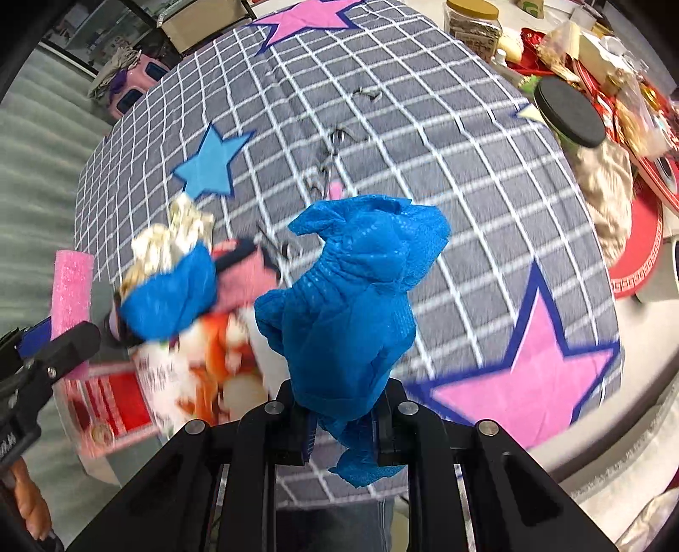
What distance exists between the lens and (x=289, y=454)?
6.7 cm

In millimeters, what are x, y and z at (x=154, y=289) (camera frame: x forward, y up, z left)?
(154, 0, 136)

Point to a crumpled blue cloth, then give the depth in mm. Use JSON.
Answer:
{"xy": [352, 306], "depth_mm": 67}

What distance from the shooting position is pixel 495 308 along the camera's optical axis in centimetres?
18.9

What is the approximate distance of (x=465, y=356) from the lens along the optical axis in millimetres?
191

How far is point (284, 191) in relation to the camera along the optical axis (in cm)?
23.2

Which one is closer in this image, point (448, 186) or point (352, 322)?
point (352, 322)

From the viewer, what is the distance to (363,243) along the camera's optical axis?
7.1cm

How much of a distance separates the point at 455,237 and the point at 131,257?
0.400 meters

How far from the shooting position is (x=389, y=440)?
6.8 centimetres

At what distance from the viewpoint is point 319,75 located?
0.233 meters

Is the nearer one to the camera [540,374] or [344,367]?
[344,367]

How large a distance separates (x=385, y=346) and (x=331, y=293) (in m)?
0.022

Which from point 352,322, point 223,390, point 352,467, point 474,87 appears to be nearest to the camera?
point 352,322

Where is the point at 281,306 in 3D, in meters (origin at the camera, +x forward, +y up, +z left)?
(0.086, -0.006, 0.021)

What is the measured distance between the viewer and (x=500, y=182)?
19.1 centimetres

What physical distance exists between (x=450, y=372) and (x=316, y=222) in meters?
0.170

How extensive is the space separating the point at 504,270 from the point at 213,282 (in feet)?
0.754
